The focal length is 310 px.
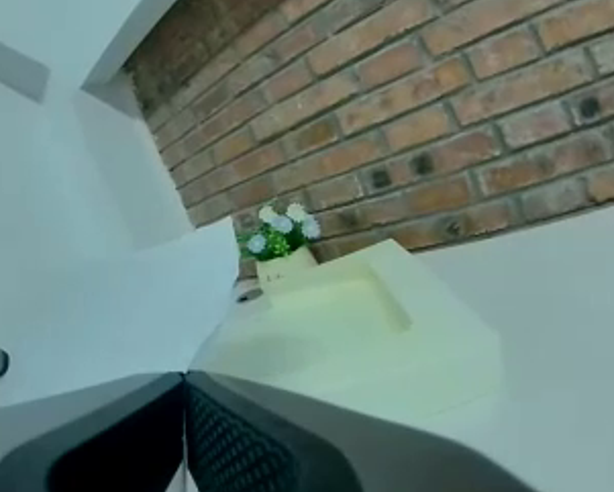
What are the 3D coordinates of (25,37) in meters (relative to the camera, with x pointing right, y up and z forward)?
(-0.677, 0.557, 0.464)

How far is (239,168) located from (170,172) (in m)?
0.234

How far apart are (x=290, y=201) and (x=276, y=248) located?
0.421 feet

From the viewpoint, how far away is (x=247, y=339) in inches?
19.89

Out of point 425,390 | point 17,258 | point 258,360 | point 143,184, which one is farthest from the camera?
point 143,184

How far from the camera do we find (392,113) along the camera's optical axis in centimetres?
52.4

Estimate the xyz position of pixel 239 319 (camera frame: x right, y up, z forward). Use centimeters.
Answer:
(-12.5, -14.6, 59.4)

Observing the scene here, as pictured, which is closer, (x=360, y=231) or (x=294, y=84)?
(x=294, y=84)

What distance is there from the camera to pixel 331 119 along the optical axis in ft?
1.854

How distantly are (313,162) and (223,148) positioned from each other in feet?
0.717

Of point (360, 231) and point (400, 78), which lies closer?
point (400, 78)

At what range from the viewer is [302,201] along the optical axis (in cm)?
65.5

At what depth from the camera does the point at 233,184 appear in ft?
2.306

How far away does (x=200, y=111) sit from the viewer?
654mm

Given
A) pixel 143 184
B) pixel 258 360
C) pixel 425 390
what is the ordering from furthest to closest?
1. pixel 143 184
2. pixel 258 360
3. pixel 425 390

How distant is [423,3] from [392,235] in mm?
397

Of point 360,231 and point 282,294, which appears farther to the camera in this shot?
point 360,231

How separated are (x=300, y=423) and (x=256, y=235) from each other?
53.0 centimetres

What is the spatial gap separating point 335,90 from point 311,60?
0.240 ft

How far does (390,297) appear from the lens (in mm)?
385

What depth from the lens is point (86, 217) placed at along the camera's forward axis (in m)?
0.572

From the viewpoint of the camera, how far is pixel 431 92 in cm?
48.7

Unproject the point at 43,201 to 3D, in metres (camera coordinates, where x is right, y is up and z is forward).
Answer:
(-0.618, 0.104, 0.549)
